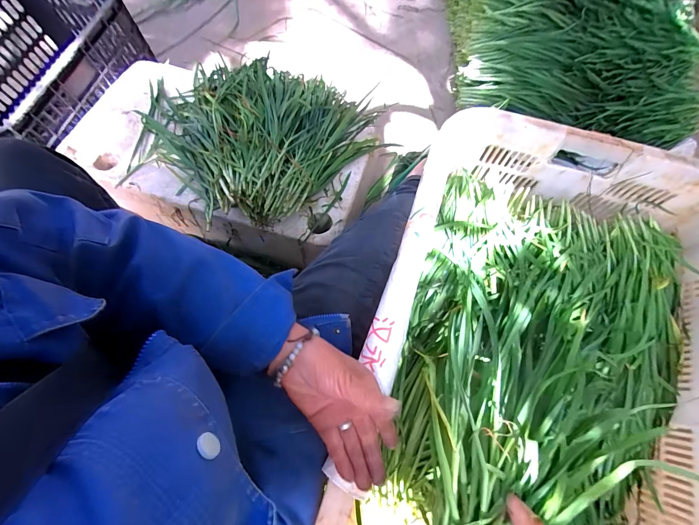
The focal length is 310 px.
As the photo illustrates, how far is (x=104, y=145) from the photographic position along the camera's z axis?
687 millimetres

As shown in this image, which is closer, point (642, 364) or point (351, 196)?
point (642, 364)

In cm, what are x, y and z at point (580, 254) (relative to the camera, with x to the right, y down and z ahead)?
(36.5, -1.3, 49.6)

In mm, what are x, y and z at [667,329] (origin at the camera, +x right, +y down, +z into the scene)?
(486, 103, 479)

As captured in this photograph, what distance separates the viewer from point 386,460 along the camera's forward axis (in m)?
0.496

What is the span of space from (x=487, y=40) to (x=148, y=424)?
1.066m

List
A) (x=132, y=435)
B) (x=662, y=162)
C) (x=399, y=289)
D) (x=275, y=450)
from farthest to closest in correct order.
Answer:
1. (x=662, y=162)
2. (x=399, y=289)
3. (x=275, y=450)
4. (x=132, y=435)

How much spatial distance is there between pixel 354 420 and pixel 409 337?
204 millimetres

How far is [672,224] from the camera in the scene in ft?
1.775

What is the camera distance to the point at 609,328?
0.467m

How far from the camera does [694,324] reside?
47.6cm

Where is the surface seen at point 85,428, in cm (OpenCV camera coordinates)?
(-14.5, 9.1, 17.1)

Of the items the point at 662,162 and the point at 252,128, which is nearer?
the point at 662,162

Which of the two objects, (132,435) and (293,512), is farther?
(293,512)

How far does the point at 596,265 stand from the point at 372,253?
362 millimetres

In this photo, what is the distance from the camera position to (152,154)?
2.179 ft

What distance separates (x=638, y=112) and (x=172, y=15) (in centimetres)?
139.2

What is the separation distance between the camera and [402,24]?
3.499ft

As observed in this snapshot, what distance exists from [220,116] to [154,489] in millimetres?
642

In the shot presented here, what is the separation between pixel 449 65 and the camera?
100.4cm

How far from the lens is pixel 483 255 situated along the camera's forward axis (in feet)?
1.649

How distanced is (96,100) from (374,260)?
808 mm

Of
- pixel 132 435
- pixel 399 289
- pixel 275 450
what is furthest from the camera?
pixel 399 289
